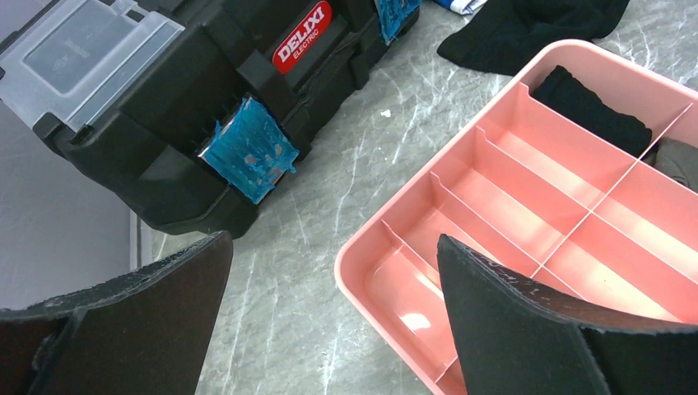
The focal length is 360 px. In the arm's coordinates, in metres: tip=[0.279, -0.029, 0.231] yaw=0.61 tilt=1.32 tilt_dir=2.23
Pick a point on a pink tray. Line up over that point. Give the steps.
Pink tray: pixel (527, 188)
Going straight down, the gripper lands at: (389, 309)
Gap right in the image ≈ 0.135 m
Gap up in the image ≈ 0.099 m
Image right, in the arm's axes = (cos(yaw), sin(yaw)) = (cos(0.61), sin(0.61)) = (0.820, 0.573)
Image up, in the arm's axes = (-sin(yaw), cos(yaw)) = (-0.573, 0.820)
Move = gap right × image right + gap up × image up = 0.135 × (0.820, 0.573) + 0.099 × (-0.573, 0.820) = (0.054, 0.159) m
Target = tip + move = (0.279, -0.029) + (0.054, 0.159) = (0.333, 0.130) m
Distance to move = √(0.054² + 0.159²) = 0.168 m
Lined up already (within 0.02 m)? 0.168 ≥ 0.02, so no
